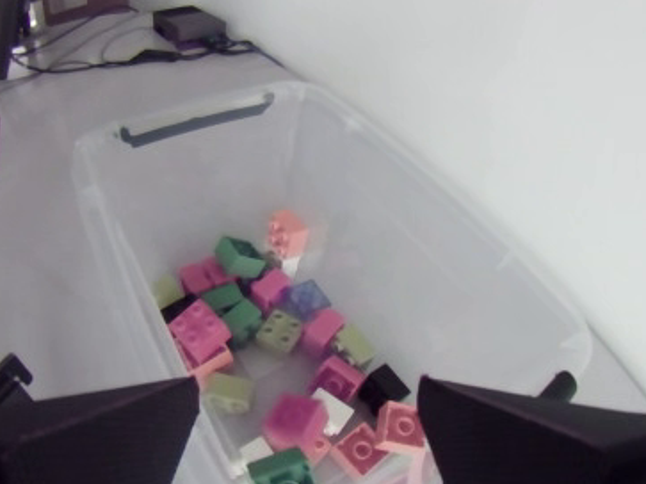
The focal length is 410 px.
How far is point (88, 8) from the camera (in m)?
1.439
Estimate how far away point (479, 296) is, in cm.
22.0
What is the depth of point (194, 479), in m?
0.116
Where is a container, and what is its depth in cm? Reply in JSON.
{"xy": [184, 171], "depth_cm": 28.8}
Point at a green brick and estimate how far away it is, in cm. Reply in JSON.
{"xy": [241, 258], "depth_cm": 33.0}
